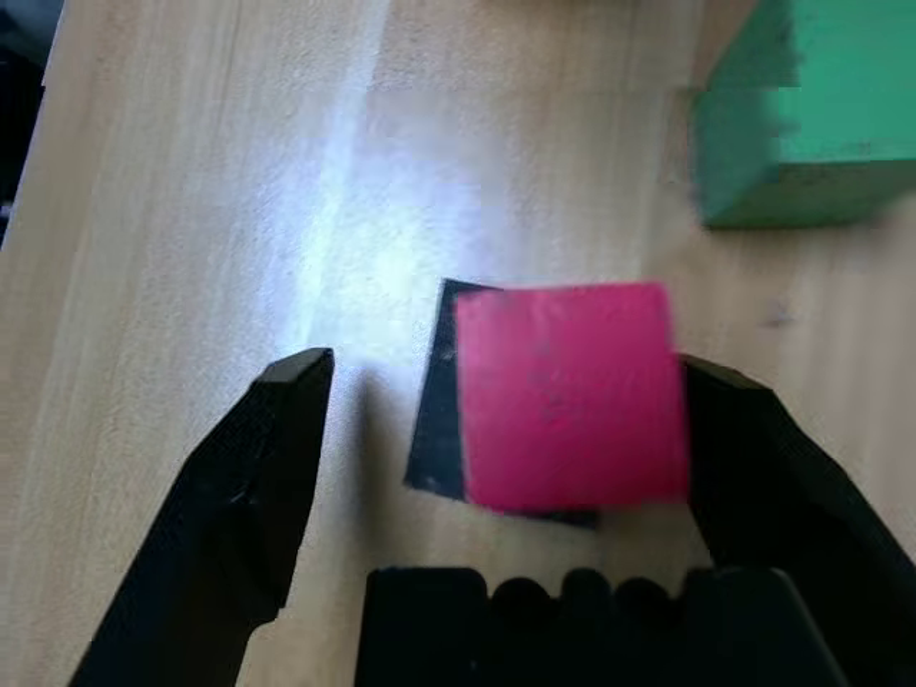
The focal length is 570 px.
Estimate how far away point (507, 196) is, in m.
0.147
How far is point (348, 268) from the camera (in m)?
0.147
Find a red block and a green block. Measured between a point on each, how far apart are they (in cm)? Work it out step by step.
Red block: at (570, 394), depth: about 10.4 cm
Green block: at (806, 132), depth: about 10.5 cm
Offset in the image plane: about 6.6 cm
Depth offset = 10.5 - 10.4 = 0.1 cm
Straight-line distance = sqrt(offset in the image plane^2 + depth offset^2) = sqrt(6.6^2 + 0.1^2) = 6.6 cm
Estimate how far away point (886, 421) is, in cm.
13.3
